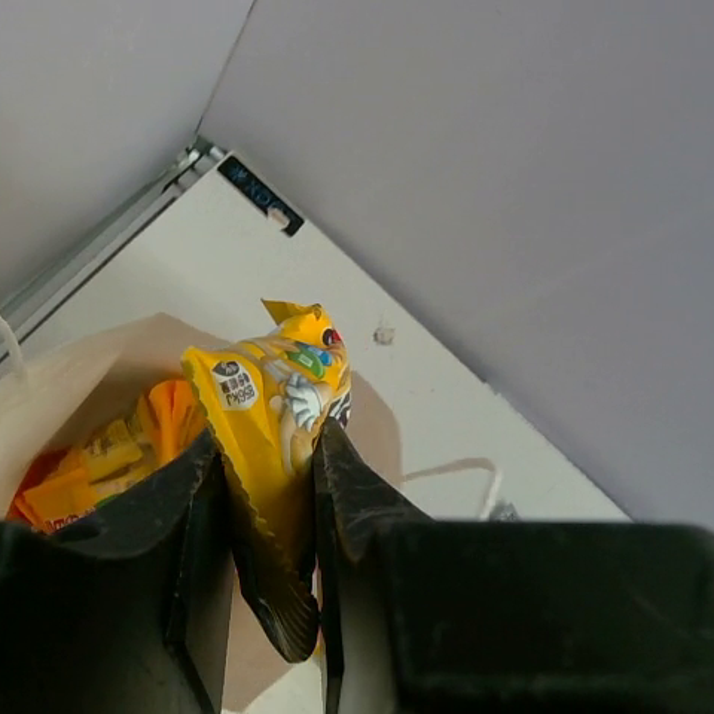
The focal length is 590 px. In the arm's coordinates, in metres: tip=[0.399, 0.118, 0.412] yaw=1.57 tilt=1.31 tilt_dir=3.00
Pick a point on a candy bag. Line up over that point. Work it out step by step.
Candy bag: pixel (267, 390)
Spot straight below the gripper: (278, 428)
Error right in the picture ≈ -0.014 m
Error up in the picture ≈ 0.000 m
Picture right, in the arm's axes = (cos(yaw), sin(yaw)) = (cos(1.57), sin(1.57)) = (0.001, 1.000)
Picture up, in the arm's axes = (-sin(yaw), cos(yaw)) = (-1.000, 0.001)
Move = error right × picture right + error up × picture up = -0.014 × (0.001, 1.000) + 0.000 × (-1.000, 0.001) = (0.000, -0.014) m
Goal = tip + move = (0.399, 0.118) + (0.000, -0.014) = (0.399, 0.104) m
Distance to move = √(0.000² + (-0.014)²) = 0.014 m
Lined up already (within 0.02 m)? 0.014 < 0.02, so yes
